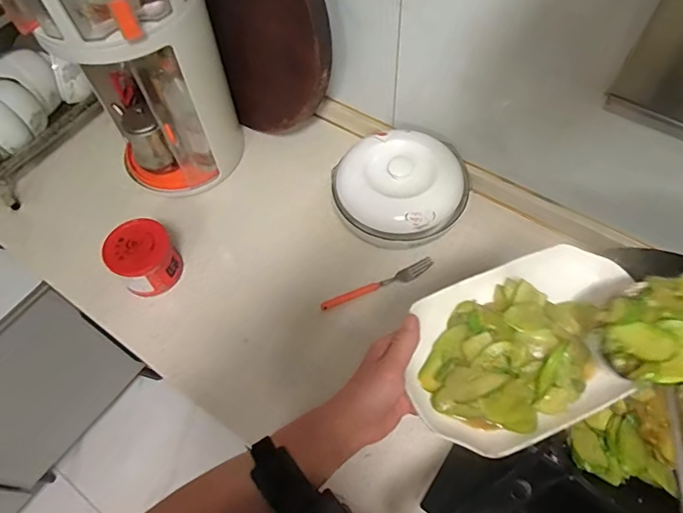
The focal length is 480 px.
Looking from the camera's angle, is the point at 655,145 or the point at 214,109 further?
the point at 214,109

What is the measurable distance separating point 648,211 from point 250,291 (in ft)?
2.039

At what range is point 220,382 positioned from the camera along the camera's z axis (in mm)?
729

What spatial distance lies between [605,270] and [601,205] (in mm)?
291

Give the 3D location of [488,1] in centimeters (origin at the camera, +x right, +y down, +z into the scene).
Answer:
(19.8, -34.2, 65.0)

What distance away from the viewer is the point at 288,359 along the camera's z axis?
748 mm

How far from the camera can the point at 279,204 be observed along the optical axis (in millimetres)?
851

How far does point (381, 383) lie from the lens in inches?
17.71

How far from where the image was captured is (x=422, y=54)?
2.453ft

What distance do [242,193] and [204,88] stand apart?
18.7cm

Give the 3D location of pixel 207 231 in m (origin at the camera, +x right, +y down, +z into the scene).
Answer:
(-0.236, -0.045, 0.853)

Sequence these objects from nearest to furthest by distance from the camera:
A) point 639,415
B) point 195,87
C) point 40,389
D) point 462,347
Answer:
1. point 462,347
2. point 639,415
3. point 195,87
4. point 40,389

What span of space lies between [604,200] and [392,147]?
0.339 meters

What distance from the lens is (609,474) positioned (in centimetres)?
54.8

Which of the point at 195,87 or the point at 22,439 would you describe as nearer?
the point at 195,87

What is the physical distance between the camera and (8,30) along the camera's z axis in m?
0.809

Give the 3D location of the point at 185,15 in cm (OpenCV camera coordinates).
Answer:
(-21.4, -33.1, 66.4)

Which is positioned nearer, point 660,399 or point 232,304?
point 660,399

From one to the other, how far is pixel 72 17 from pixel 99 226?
15.73 inches

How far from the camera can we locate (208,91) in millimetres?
803

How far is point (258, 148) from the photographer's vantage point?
928 millimetres

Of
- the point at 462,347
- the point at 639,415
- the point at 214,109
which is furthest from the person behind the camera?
the point at 214,109

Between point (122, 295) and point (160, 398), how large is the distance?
0.743 m
